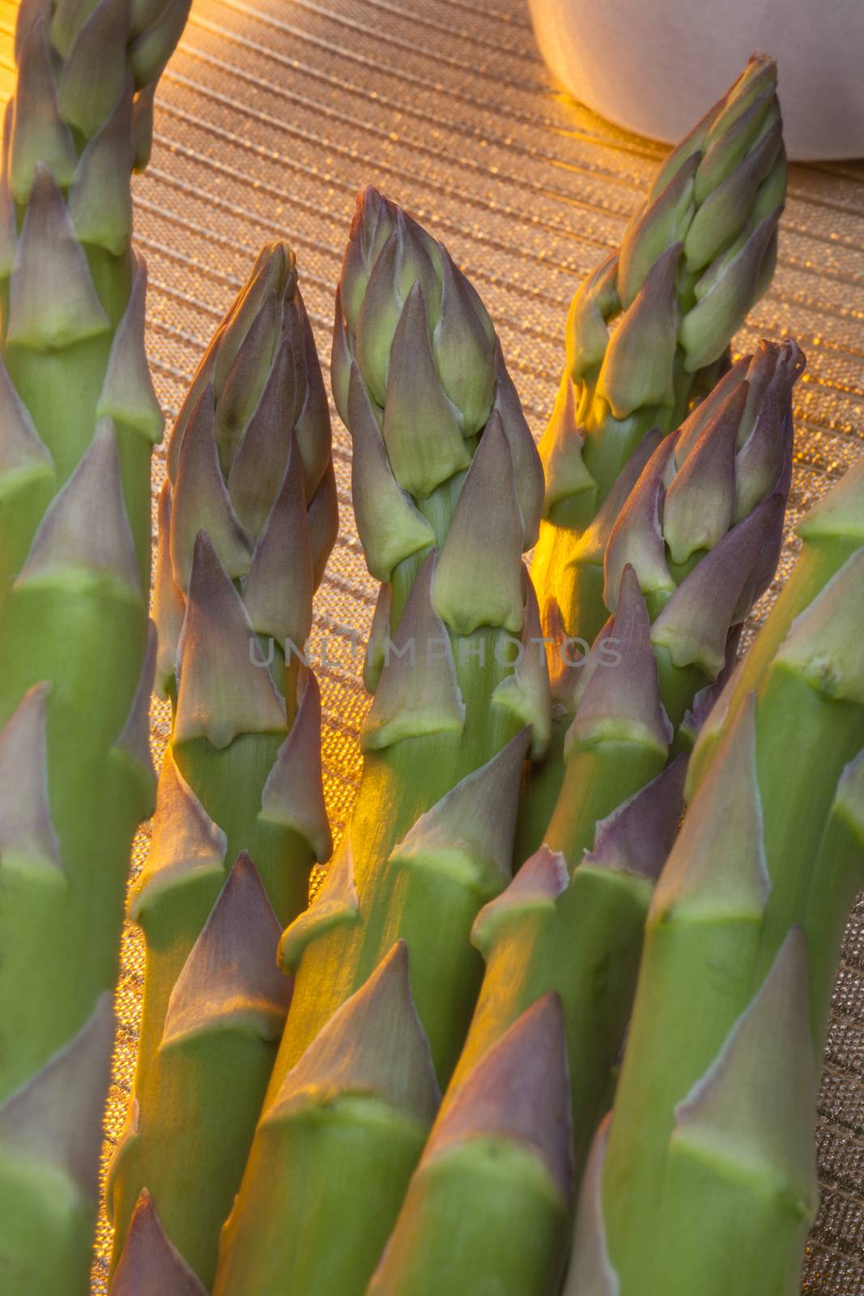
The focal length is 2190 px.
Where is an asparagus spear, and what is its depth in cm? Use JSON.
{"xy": [427, 665], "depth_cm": 17.7}
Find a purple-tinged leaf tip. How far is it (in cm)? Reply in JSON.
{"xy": [517, 1095], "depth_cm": 14.7}
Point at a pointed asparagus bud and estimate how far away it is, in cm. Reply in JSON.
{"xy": [766, 1090], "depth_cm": 14.2}
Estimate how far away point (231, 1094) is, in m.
0.170
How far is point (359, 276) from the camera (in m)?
0.194
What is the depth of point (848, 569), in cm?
15.4
